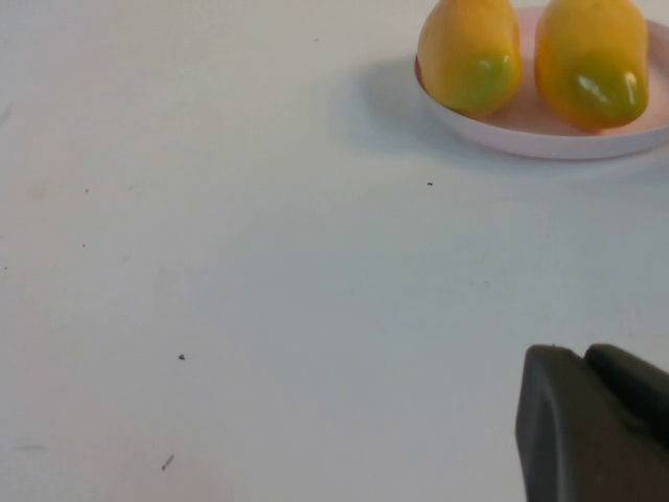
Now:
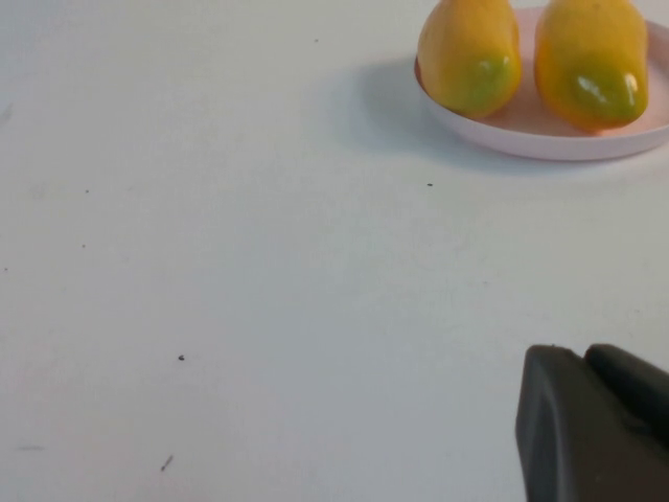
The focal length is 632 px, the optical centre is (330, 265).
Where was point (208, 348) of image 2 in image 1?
[208, 348]
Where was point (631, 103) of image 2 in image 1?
[632, 101]
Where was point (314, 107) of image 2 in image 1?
[314, 106]
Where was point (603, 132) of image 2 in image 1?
[604, 131]
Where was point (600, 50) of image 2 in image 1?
[601, 49]
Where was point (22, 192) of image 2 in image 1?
[22, 192]
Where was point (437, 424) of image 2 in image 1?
[438, 423]
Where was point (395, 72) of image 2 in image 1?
[395, 72]
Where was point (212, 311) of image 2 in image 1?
[212, 310]
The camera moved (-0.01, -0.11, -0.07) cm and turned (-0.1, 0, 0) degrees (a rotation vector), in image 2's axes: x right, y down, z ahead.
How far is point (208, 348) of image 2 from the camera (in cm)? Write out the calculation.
In image 1: (208, 348)
Lens distortion: small
With the camera's turn undone = (208, 348) rotated by (0.1, 0, 0) degrees = (208, 347)
Shift in y = 347 - 348 = -1 px, too small to triangulate
Estimated depth ≈ 28.5 cm
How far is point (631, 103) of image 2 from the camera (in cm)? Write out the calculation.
In image 1: (632, 101)
Lens distortion: small
With the camera's turn undone = (632, 101) rotated by (0.1, 0, 0) degrees = (632, 100)
Shift in y = 100 - 103 = -3 px, too small to triangulate
Estimated depth ≈ 34.4 cm
